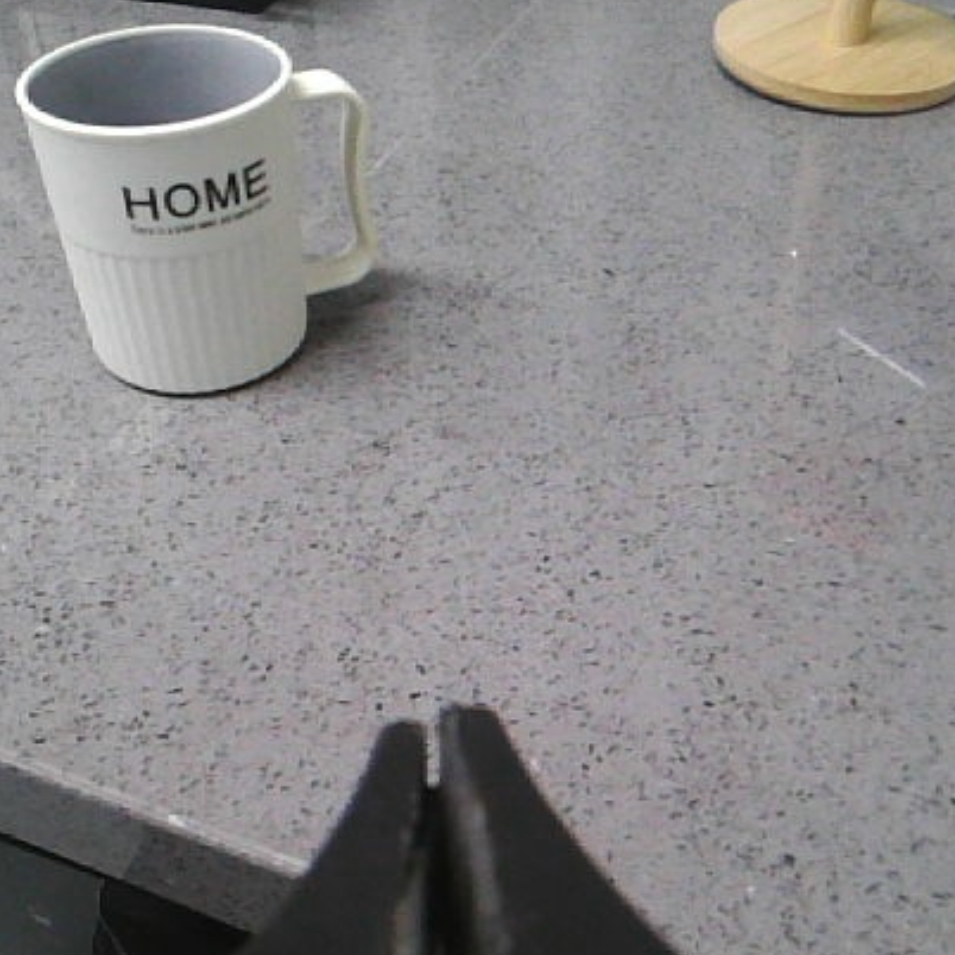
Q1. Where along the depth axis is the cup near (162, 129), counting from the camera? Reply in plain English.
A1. From the viewpoint of this photo, the cup near (162, 129) is 32.9 centimeters away.

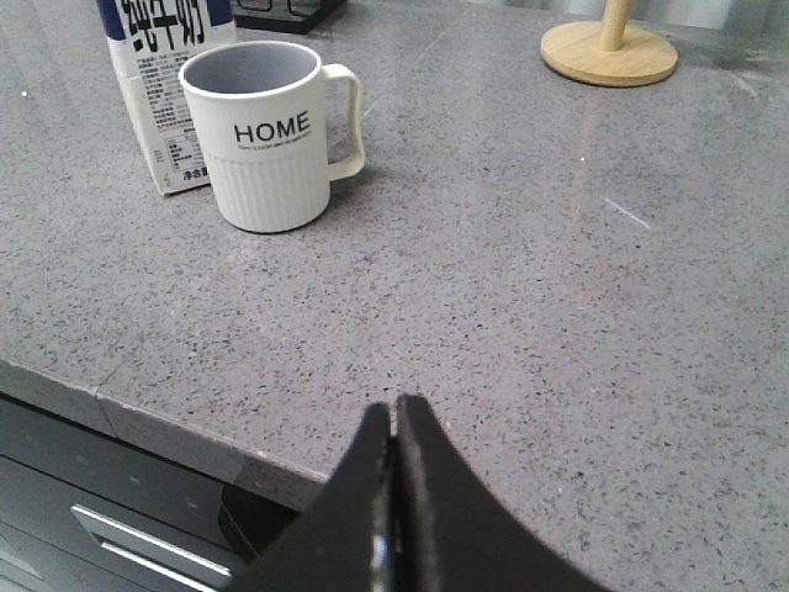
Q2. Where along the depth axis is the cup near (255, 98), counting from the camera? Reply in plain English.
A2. From the viewpoint of this photo, the cup near (255, 98) is 33.0 centimeters away.

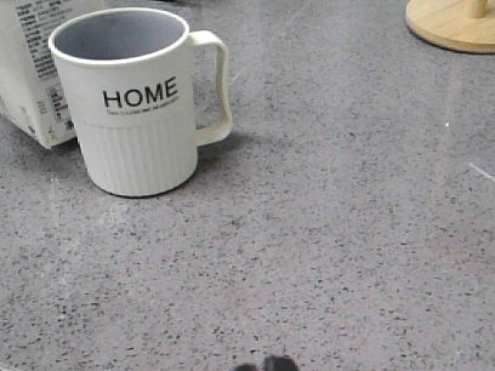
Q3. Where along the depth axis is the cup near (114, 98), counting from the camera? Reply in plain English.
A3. From the viewpoint of this photo, the cup near (114, 98) is 34.2 centimeters away.

